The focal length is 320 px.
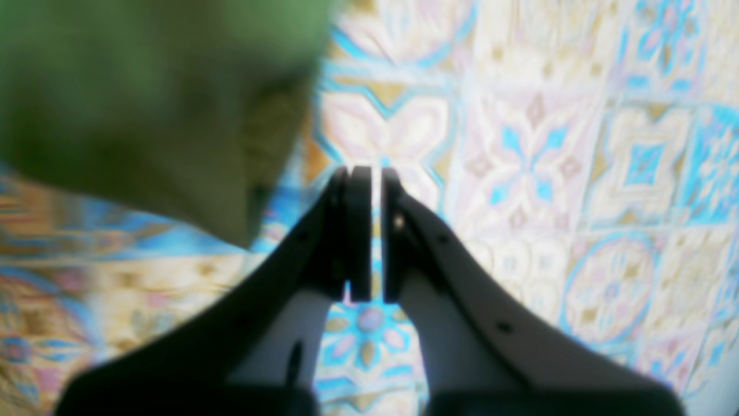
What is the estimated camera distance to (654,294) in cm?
24.3

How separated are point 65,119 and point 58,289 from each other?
0.253ft

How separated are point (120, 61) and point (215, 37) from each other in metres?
0.038

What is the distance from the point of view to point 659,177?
0.217 metres

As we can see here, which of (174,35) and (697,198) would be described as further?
(697,198)

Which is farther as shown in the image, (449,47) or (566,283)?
(566,283)

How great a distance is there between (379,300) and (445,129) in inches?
4.04

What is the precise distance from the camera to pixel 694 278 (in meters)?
0.252

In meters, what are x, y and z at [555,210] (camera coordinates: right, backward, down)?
(0.117, -0.200, 0.002)

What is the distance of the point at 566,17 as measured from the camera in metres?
0.172

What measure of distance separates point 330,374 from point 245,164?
0.424ft

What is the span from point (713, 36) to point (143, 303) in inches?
14.55

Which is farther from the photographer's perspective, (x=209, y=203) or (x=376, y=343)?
(x=376, y=343)

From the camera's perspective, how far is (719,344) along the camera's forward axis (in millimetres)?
284

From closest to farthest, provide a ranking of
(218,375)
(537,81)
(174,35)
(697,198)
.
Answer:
(218,375)
(174,35)
(537,81)
(697,198)

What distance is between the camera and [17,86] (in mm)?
111

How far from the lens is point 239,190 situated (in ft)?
0.488

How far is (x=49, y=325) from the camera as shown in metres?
0.142

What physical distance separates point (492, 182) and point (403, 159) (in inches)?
2.24

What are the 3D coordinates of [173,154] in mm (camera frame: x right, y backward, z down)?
(-85, -137, -23)

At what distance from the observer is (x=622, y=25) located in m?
0.181

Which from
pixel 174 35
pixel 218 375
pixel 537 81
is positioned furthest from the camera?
pixel 537 81

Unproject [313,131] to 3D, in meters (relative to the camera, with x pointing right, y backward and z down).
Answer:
(-0.027, -0.153, -0.037)
